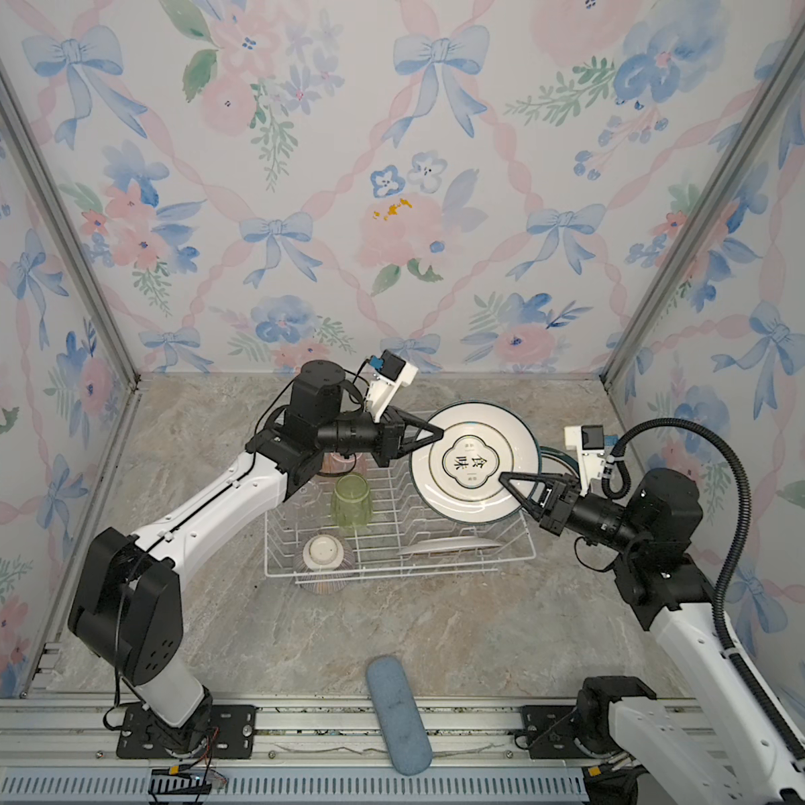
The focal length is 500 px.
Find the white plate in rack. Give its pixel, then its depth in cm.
(444, 543), 84.0 cm
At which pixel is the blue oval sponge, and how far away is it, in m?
(392, 695), 0.763 m
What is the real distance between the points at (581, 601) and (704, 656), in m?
0.41
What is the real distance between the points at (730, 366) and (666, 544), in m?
0.51
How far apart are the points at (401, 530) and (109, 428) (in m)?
0.73
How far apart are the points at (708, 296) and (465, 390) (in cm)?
49.9
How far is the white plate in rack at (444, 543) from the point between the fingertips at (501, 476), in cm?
18.7
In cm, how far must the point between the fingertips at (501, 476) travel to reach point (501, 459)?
2.7
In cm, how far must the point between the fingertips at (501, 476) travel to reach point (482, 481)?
2.7
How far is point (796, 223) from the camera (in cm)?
79.0
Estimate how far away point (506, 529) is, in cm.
89.4
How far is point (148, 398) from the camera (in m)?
1.20
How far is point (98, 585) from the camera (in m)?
0.46
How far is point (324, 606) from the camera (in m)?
0.88
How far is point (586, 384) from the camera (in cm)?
122.0
